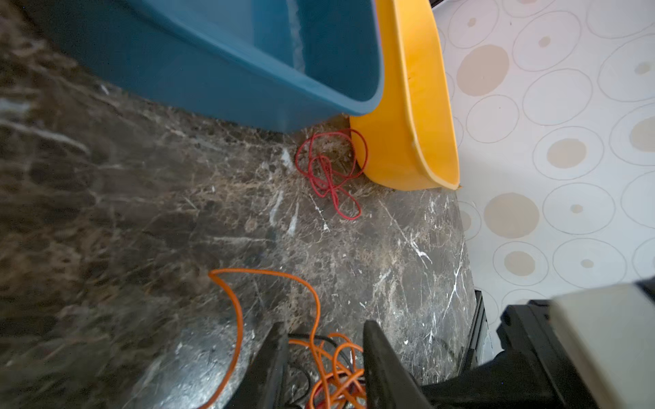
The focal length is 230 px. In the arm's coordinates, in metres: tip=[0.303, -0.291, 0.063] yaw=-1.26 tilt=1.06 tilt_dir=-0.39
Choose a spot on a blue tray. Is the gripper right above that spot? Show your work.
Blue tray: pixel (248, 53)
Going straight down, the gripper lands at: (250, 320)
Gap right in the picture ≈ -0.051 m
Gap up in the picture ≈ 0.084 m
Picture right, in the arm's axes = (cos(yaw), sin(yaw)) = (cos(-1.26), sin(-1.26)) = (0.306, -0.952)
Picture up, in the arm's axes = (-sin(yaw), cos(yaw)) = (0.952, 0.306)
Move = gap right * picture right + gap up * picture up = -0.051 * (0.306, -0.952) + 0.084 * (0.952, 0.306) = (0.064, 0.074) m
Goal = tip + move = (0.303, -0.291) + (0.064, 0.074) = (0.367, -0.217) m
Distance to move = sqrt(0.064^2 + 0.074^2) = 0.098 m
Lined up (within 0.02 m)? 0.098 >= 0.02, so no
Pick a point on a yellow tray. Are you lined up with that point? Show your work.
Yellow tray: pixel (425, 106)
Going straight down, the gripper lands at: (250, 320)
Gap right in the picture ≈ 0.223 m
Gap up in the picture ≈ 0.231 m
Picture right, in the arm's axes = (cos(yaw), sin(yaw)) = (cos(-1.26), sin(-1.26)) = (0.306, -0.952)
Picture up, in the arm's axes = (-sin(yaw), cos(yaw)) = (0.952, 0.306)
Move = gap right * picture right + gap up * picture up = 0.223 * (0.306, -0.952) + 0.231 * (0.952, 0.306) = (0.288, -0.142) m
Goal = tip + move = (0.303, -0.291) + (0.288, -0.142) = (0.591, -0.433) m
Distance to move = sqrt(0.288^2 + (-0.142)^2) = 0.321 m
Lined up (within 0.02 m)? 0.321 >= 0.02, so no
